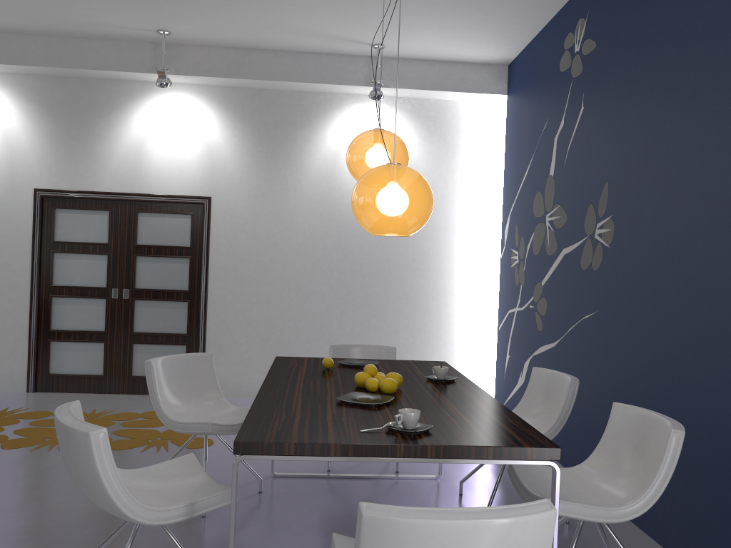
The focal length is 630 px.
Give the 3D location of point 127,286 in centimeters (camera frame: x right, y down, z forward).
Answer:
(-243, 13, 647)

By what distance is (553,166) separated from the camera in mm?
5037

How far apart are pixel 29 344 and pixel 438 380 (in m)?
4.80

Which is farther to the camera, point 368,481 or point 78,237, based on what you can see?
point 78,237

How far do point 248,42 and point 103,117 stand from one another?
5.59ft

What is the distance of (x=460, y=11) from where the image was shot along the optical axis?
5.14m

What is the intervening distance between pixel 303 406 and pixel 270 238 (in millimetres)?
4040

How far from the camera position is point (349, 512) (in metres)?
3.57

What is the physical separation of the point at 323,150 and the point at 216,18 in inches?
66.0

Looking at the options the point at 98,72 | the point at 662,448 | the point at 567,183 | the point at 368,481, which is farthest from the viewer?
the point at 98,72

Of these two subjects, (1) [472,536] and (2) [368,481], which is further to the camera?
(2) [368,481]

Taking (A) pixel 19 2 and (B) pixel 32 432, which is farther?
(A) pixel 19 2

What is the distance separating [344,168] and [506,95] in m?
1.81

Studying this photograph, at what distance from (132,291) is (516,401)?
3.95 meters

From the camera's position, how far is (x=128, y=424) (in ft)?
17.4

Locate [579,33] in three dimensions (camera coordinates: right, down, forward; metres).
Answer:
(1.56, -1.76, 4.63)

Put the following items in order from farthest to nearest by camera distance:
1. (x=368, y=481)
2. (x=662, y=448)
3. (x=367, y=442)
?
(x=368, y=481), (x=662, y=448), (x=367, y=442)

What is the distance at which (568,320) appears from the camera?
15.1 feet

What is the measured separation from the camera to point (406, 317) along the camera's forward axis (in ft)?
21.9

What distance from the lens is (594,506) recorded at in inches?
96.5

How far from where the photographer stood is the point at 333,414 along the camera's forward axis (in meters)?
2.55

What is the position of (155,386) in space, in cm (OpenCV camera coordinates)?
(-120, 65, 363)

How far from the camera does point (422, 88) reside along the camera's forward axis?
635 centimetres
